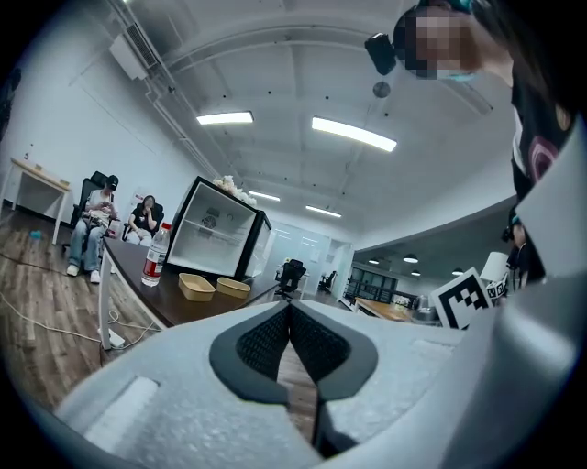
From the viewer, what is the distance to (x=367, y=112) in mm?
1801

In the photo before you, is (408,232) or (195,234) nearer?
(195,234)

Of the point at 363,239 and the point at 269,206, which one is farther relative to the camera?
the point at 269,206

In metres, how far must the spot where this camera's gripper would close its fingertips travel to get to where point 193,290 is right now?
0.48

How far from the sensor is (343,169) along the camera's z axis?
353.0cm

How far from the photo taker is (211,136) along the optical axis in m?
2.97

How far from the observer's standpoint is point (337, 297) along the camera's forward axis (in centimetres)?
512.6

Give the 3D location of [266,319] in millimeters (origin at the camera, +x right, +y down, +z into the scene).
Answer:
(-15, 55, 78)

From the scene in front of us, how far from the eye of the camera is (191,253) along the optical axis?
76.9 centimetres

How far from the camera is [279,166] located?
14.019 ft

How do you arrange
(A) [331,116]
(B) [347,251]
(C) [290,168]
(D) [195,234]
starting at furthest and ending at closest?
(B) [347,251] > (C) [290,168] > (A) [331,116] > (D) [195,234]

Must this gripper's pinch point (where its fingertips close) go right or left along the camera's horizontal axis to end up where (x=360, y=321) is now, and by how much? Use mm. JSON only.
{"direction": "right", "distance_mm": 35}

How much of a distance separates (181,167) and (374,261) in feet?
24.73

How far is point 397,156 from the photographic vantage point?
236.8 cm

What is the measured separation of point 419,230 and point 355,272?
3.48 m

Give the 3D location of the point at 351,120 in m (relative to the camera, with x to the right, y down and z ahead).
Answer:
(1.190, -2.153, 2.111)

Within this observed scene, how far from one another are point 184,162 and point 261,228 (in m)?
3.96

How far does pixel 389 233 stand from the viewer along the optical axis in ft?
11.69

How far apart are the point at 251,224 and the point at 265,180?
4.90 m

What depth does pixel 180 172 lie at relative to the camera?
3.05m

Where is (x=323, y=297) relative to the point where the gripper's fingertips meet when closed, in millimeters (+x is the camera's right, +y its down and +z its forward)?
(1285, 2498, 4893)

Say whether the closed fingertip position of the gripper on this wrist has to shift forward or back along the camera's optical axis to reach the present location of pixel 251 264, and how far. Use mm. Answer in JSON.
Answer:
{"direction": "forward", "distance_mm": 726}

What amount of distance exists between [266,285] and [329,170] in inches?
148.65

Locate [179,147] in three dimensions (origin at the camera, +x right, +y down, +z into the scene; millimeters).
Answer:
(-2914, -2242, 2725)

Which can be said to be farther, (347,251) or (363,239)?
(347,251)

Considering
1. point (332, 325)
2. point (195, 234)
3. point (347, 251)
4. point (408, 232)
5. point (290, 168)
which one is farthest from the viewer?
point (347, 251)

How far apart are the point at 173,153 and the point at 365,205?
6.29m
